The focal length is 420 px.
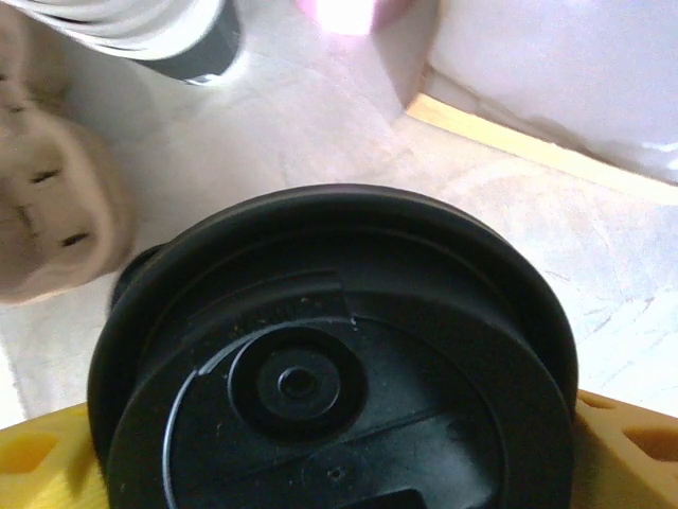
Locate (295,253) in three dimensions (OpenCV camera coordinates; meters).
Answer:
(-0.006, 0.000, 0.064)

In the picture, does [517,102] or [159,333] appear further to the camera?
[517,102]

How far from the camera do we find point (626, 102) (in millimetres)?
269

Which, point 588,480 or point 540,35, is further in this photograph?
point 540,35

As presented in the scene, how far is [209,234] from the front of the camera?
2.51 inches

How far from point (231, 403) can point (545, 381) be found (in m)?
0.048

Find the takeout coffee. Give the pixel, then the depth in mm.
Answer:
(180, 48), 202 mm

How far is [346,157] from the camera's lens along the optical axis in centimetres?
30.4

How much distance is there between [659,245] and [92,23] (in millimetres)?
382

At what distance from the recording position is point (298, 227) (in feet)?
0.216

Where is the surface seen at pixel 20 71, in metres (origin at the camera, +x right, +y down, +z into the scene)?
(-0.177, -0.104, 0.233)

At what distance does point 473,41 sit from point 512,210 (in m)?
0.121

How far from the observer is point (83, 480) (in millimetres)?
66

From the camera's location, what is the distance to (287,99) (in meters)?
0.298

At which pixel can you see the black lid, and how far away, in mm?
(339, 361), 64 mm

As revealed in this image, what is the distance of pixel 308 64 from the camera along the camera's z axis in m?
0.294

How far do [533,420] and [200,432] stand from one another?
52mm

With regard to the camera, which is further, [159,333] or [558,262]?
[558,262]

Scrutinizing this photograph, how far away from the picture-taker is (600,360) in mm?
326
